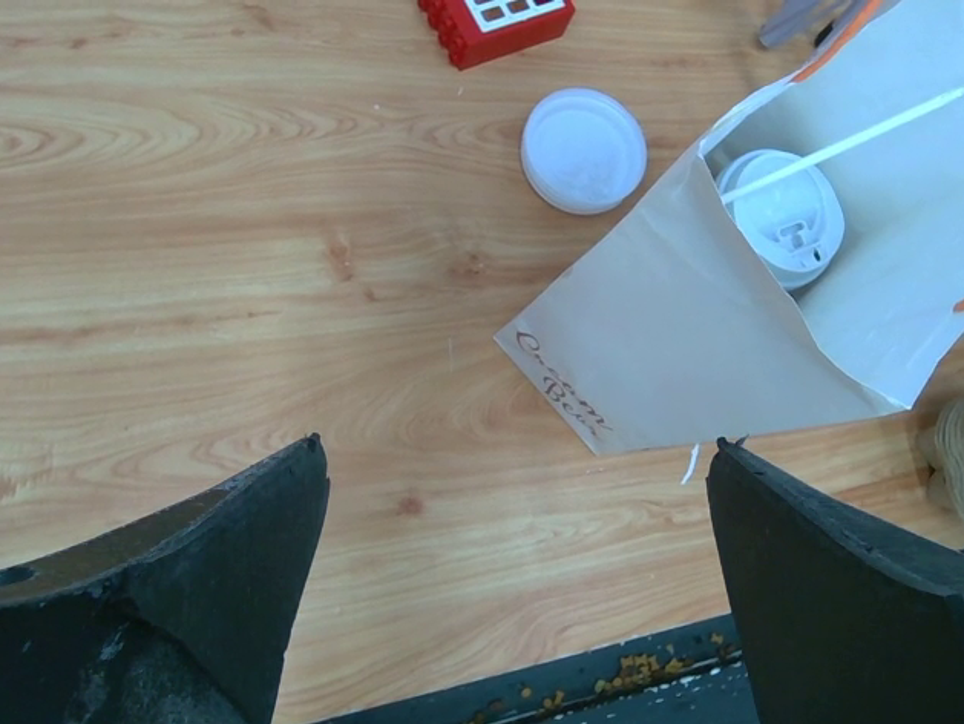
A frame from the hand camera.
Q1. What gripper opening do I need for the white lid seen at (581, 138) (cm)?
A1. Roughly 9.2 cm.

Q2. How far off is the white lid seen at (581, 138) from the bag seen at (957, 111) (cm)?
A2. Roughly 23.7 cm.

